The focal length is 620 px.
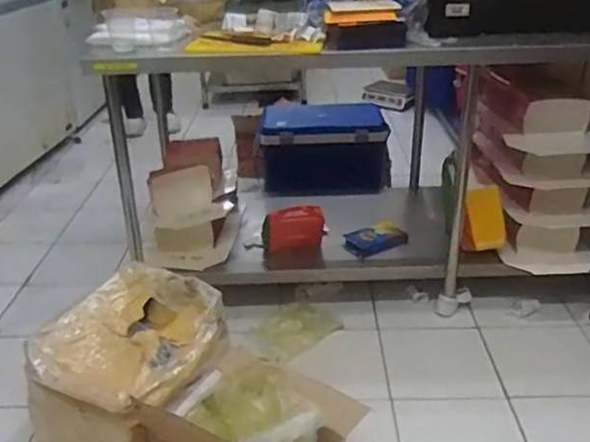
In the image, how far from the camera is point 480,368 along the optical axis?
1.638 meters

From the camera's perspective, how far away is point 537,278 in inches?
68.91

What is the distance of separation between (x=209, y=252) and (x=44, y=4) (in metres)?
1.491

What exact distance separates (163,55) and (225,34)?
0.728 feet

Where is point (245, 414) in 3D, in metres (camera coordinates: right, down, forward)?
(-0.092, 0.359, 1.145)

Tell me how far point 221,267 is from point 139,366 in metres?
0.577

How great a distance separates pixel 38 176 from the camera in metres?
2.592

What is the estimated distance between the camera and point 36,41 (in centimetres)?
263.2

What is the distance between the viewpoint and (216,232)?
6.051ft

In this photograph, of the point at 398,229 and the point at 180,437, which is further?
the point at 398,229

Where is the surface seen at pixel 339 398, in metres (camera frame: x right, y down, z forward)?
(0.087, 0.347, 1.203)

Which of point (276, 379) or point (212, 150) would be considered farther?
point (212, 150)

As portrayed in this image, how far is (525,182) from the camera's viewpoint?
1729mm

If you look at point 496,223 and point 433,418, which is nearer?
point 433,418

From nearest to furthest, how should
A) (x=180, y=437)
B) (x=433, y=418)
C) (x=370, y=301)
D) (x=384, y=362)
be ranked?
(x=180, y=437)
(x=433, y=418)
(x=384, y=362)
(x=370, y=301)

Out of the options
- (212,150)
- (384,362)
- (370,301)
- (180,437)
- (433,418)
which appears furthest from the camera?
(212,150)

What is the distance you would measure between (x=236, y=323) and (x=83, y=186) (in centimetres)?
111.0

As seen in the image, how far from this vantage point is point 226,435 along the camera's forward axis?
115.6 centimetres

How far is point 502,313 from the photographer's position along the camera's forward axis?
176.3cm

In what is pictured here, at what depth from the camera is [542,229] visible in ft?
5.731

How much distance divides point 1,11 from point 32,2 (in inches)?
7.24

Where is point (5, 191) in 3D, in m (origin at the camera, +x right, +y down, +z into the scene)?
(-1.173, -0.118, 2.512)

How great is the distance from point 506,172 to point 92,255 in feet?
4.527
